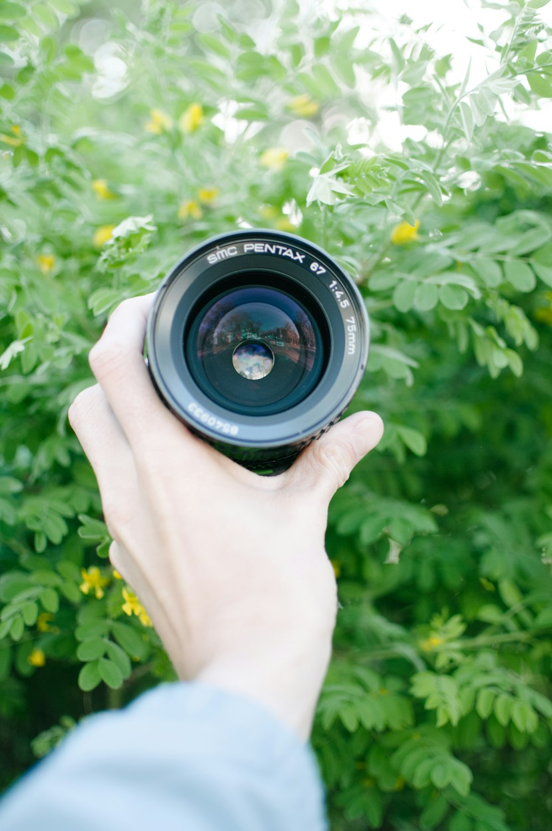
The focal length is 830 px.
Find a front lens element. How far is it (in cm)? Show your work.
Pixel: (255, 349)
Edge pixels: (190, 331), (320, 369)
Apparent span = √((320 - 190)² + (369 - 331)²) = 135 px
Real span ≈ 5.6 cm
Distance from the camera = focal length × real span / apparent span = 830 × 5.6 / 135 = 34.4 cm
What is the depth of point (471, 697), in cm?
39.1
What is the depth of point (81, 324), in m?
0.442
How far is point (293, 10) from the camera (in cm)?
46.4
